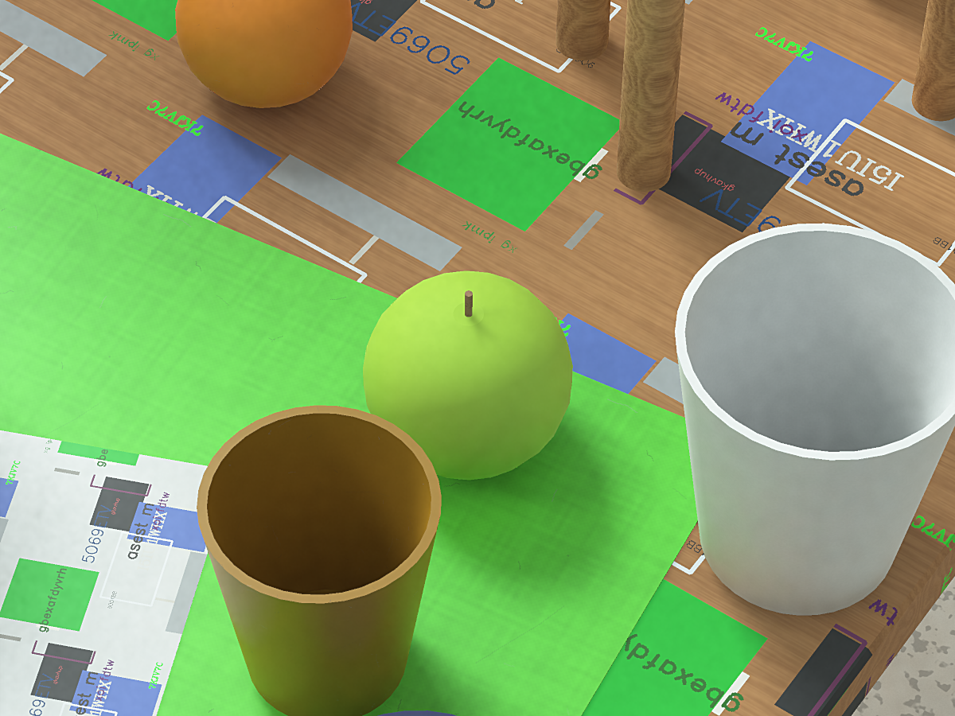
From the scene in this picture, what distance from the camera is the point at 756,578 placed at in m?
1.004

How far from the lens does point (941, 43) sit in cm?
112.2

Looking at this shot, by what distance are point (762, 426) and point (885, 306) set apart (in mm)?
67

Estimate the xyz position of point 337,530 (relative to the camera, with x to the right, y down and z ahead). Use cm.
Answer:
(-4.4, 5.4, 99.7)

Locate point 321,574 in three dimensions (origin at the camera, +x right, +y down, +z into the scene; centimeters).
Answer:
(-5.0, 6.9, 101.1)

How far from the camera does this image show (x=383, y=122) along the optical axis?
1.148m

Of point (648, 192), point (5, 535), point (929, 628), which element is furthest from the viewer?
point (929, 628)

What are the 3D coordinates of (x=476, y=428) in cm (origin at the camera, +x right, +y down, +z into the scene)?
(0.0, 2.2, 100.6)

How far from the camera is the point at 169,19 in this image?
1.180 m

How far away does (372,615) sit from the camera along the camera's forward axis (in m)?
0.934

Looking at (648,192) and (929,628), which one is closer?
(648,192)

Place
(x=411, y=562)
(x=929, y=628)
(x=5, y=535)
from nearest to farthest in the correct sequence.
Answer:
(x=411, y=562) → (x=5, y=535) → (x=929, y=628)

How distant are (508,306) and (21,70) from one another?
0.808 feet

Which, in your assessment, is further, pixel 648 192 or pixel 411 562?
pixel 648 192

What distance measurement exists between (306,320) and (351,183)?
0.065 meters

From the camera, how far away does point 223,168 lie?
3.720 ft

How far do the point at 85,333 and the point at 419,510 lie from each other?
0.180 metres

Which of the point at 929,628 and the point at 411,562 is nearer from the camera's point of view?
the point at 411,562

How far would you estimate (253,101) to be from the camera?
112.9 cm

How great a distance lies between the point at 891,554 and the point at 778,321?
82 mm

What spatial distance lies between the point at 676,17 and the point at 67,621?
0.283 m

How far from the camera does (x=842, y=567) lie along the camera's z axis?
3.249ft

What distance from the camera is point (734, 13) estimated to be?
1.184 meters
